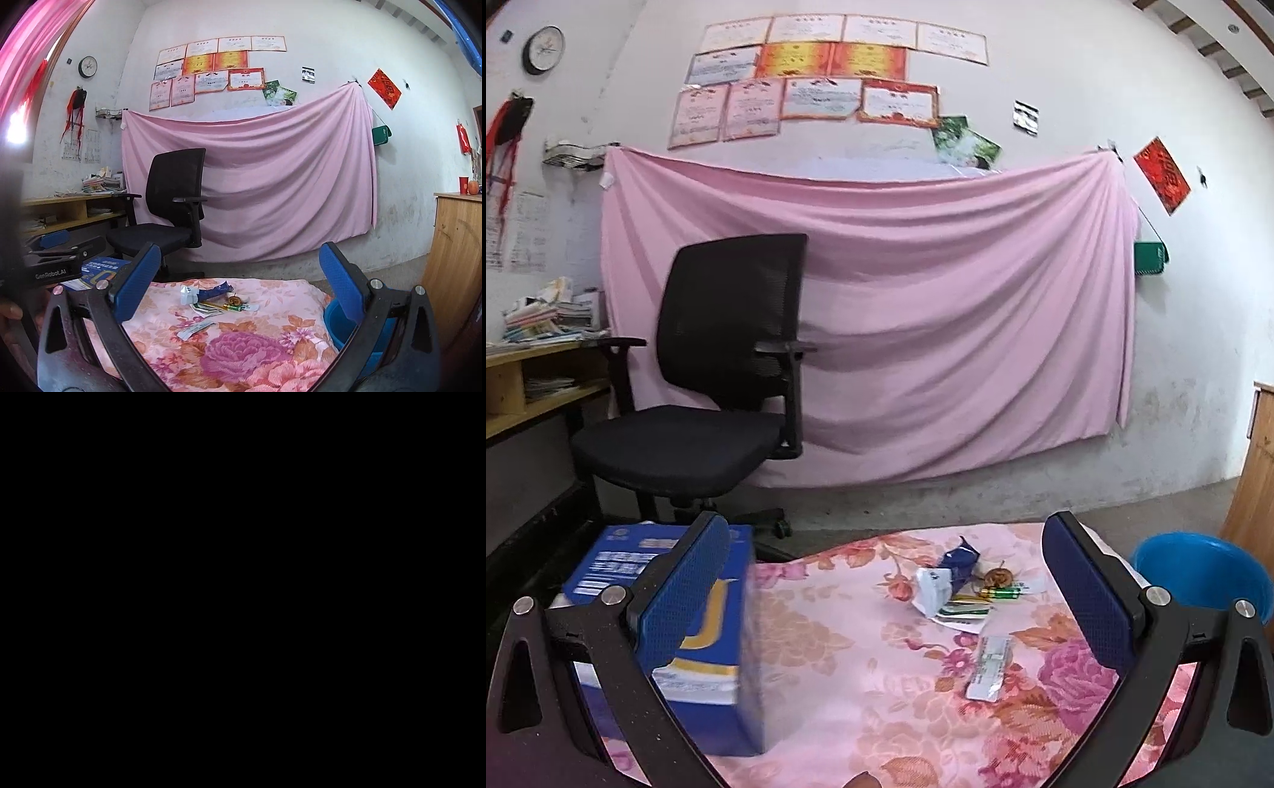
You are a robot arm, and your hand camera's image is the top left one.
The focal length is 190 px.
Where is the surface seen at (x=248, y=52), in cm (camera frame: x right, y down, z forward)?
(8.2, -109.1, 113.9)

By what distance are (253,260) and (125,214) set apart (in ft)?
2.990

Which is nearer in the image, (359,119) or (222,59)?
(359,119)

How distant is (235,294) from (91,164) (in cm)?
138.6

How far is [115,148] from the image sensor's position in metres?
1.269

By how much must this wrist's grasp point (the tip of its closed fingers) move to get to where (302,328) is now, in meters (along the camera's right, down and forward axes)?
(0.111, 0.201, 0.113)

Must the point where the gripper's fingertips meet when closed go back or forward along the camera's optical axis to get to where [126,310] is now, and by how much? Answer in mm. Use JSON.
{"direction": "back", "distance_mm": 70}

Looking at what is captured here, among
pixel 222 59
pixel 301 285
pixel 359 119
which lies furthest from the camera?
pixel 222 59

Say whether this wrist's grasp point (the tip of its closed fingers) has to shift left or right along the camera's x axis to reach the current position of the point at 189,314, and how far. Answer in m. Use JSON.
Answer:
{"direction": "left", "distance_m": 0.097}

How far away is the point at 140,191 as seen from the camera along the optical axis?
1133 mm

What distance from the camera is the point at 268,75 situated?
1133 mm

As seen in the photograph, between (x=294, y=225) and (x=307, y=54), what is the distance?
1.307 meters

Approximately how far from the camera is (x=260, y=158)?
113.5 centimetres

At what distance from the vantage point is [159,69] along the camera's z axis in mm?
1223

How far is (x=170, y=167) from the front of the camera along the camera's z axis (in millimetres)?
1103

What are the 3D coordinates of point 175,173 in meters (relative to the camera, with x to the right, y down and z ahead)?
(-0.380, -0.119, 1.076)

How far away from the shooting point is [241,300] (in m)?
0.356

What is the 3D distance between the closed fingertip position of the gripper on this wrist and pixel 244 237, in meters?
1.037

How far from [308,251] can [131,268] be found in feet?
4.109

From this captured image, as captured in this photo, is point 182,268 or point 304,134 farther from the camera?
point 182,268

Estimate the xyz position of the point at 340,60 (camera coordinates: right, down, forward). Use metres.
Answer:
(0.843, -1.087, 1.055)

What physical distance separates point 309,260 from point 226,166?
854mm

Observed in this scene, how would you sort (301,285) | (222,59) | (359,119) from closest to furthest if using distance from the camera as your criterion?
(301,285)
(359,119)
(222,59)

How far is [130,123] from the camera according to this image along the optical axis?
3.773ft

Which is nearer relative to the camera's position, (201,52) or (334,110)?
(334,110)

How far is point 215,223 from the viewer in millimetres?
1149

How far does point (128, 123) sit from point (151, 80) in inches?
17.89
